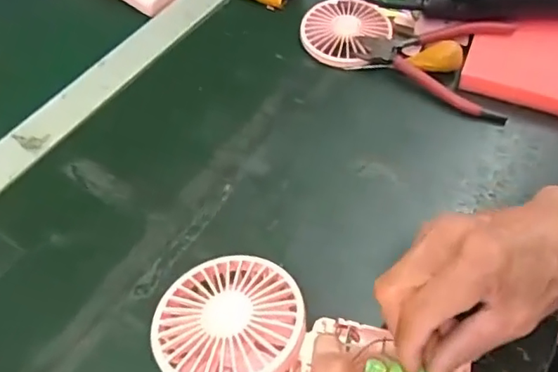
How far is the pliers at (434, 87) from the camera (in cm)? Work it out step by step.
Edges: (359, 39), (505, 124)
True size across the view ≈ 15.7 cm
Size in pixels = sqrt((505 - 359)^2 + (124 - 39)^2) = 169 px
Focal length ≈ 540 px
Depth = focal length * true size / size in pixels = 540 * 15.7 / 169 = 50.2 cm
